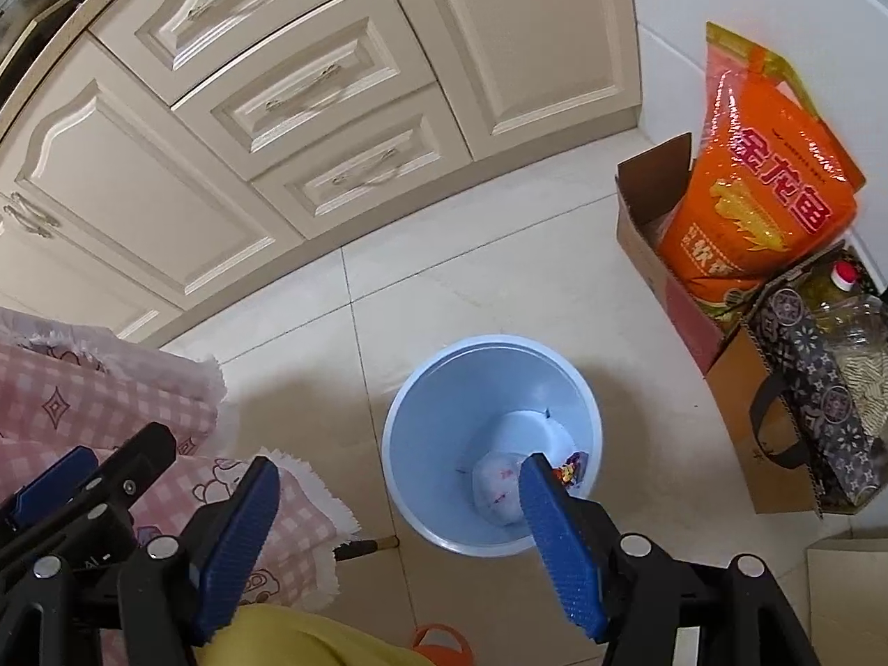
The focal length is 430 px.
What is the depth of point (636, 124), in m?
0.78
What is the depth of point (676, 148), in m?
0.56
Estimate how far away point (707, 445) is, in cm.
55.4
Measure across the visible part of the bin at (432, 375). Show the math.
Real span ≈ 24.6 cm
Edge pixels: (407, 523), (571, 364)
Apparent span = √((571 - 407)² + (523 - 364)²) = 228 px
